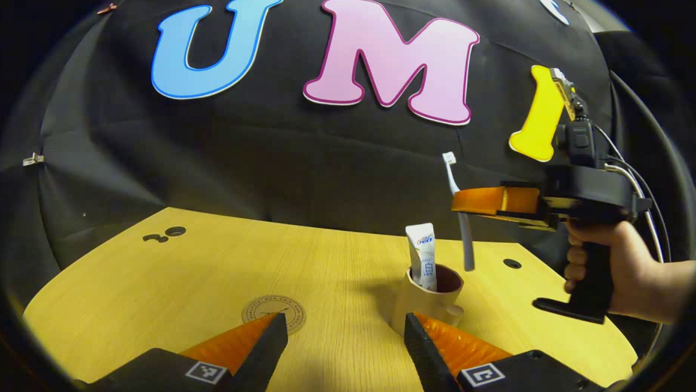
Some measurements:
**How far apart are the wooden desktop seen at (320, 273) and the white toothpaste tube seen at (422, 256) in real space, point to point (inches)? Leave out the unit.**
8.7

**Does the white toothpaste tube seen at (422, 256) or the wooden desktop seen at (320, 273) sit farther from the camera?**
wooden desktop

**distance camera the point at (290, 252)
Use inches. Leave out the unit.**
18.7

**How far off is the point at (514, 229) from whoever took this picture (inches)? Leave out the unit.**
23.7

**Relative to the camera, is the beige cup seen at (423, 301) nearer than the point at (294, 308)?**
Yep

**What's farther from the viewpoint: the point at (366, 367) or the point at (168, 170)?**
point at (168, 170)

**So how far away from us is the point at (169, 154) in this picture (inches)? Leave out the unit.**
19.8

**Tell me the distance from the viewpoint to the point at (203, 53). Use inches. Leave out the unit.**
14.6

